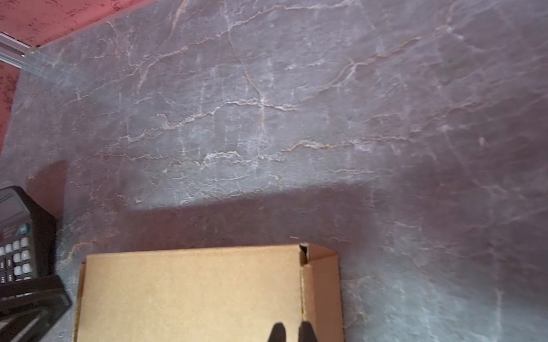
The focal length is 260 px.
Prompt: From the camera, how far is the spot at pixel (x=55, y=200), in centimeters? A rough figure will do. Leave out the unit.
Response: 35

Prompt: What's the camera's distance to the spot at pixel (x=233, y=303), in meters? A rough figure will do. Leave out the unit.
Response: 0.14

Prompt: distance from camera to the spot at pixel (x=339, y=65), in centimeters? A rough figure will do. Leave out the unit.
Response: 18

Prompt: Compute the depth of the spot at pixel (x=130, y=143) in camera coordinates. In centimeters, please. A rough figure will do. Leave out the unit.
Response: 29

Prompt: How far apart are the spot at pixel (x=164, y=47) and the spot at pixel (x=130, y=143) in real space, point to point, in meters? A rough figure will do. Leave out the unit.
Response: 0.10

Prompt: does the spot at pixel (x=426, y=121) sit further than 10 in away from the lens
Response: no

